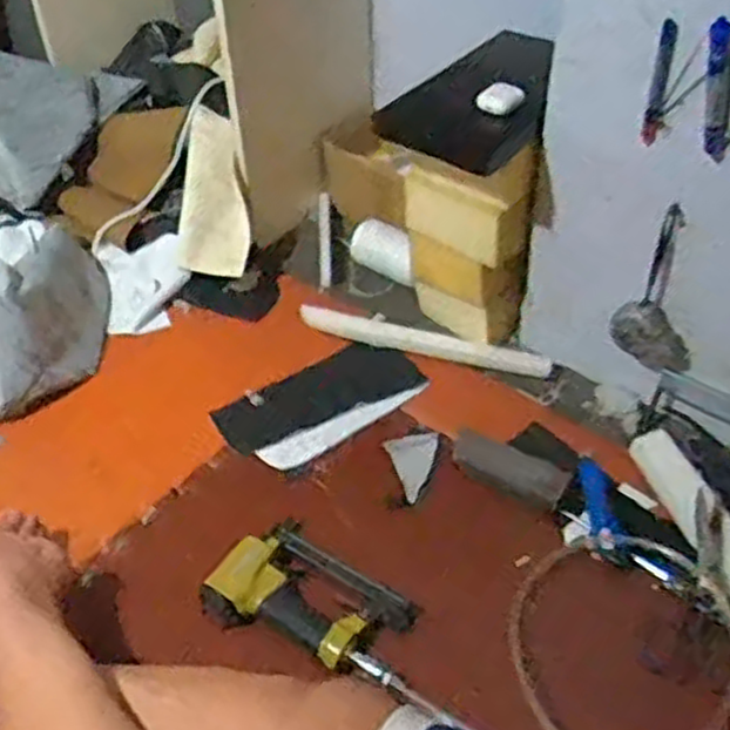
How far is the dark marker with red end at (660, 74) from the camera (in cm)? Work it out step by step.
Edge pixels: (670, 17), (649, 145)
Real size: about 12.9 cm
Apparent size = sqrt((670 - 649)^2 + (145 - 17)^2) = 130 px
Focal length: about 870 px
Distance from the camera = focal length * real size / apparent size = 870 * 12.9 / 130 = 86.3 cm
